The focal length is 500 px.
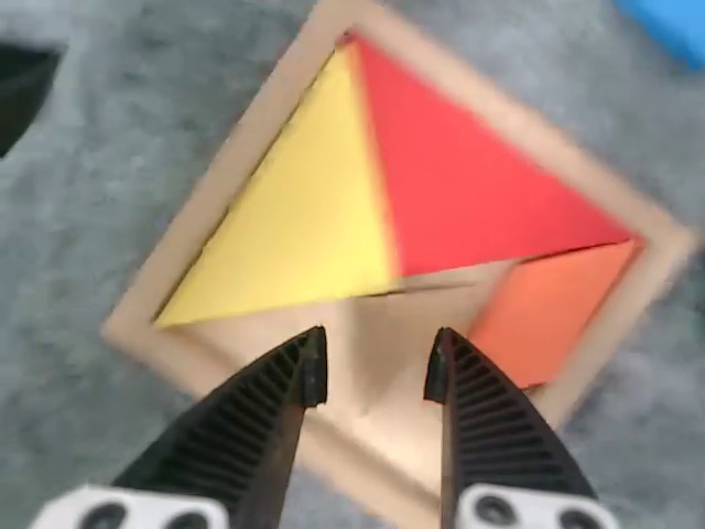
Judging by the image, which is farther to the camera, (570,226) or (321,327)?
(570,226)

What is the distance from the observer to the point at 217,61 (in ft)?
0.470

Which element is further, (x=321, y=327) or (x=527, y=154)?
(x=527, y=154)

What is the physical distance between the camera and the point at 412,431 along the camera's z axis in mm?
151

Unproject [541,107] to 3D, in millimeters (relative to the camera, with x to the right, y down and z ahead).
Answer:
(52, -46, 146)

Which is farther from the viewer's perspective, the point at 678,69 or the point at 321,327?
the point at 678,69

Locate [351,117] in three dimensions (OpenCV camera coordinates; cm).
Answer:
(-0.3, -4.1, 13.7)

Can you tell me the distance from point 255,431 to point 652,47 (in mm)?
150

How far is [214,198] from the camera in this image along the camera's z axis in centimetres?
13.7

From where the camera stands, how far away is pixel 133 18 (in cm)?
14.2

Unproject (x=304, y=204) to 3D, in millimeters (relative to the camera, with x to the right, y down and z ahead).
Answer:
(-16, -17, 138)

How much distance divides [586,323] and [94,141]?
151mm

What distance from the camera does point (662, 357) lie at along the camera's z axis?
0.153m

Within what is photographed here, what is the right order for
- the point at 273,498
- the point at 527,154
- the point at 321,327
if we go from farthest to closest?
the point at 527,154
the point at 321,327
the point at 273,498

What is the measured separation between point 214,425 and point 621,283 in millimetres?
115

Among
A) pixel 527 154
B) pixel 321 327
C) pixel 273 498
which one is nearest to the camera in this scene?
pixel 273 498

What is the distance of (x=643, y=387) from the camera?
0.503ft

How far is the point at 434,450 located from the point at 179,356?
81mm

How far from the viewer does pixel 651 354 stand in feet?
0.500

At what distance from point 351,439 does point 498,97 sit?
0.108m

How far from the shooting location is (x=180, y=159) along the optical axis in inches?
5.73

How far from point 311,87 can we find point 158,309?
75mm

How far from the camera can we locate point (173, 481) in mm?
76
